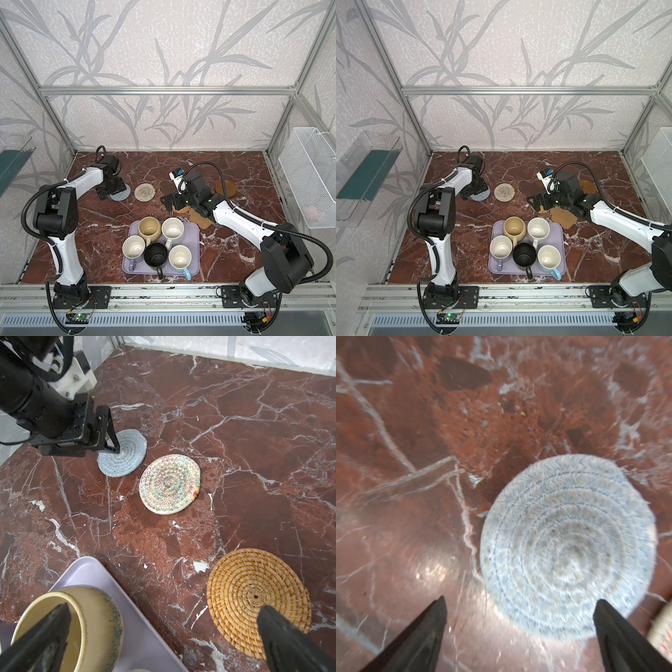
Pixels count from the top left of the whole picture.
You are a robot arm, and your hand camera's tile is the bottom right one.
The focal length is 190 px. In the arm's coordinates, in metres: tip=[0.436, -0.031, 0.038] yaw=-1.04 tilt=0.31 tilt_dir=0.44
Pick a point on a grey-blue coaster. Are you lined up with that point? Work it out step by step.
Grey-blue coaster: at (567, 548)
Spot straight below the gripper: (516, 587)
Gap right in the picture: about 0.031 m
Gap up in the picture: about 0.023 m
Picture right, in the arm's axes = (cos(yaw), sin(yaw)) = (cos(-1.04), sin(-1.04)) = (0.506, -0.862)
Picture up, in the arm's axes = (-sin(yaw), cos(yaw)) = (0.862, 0.506)
Move = gap right * picture right + gap up * picture up = 0.031 * (0.506, -0.862) + 0.023 * (0.862, 0.506) = (0.036, -0.015) m
Target = tip + move = (0.436, -0.031) + (0.036, -0.015) = (0.472, -0.046) m
Length of the move = sqrt(0.036^2 + (-0.015)^2) = 0.039 m
Lined up (within 0.02 m)? 0.039 >= 0.02, so no
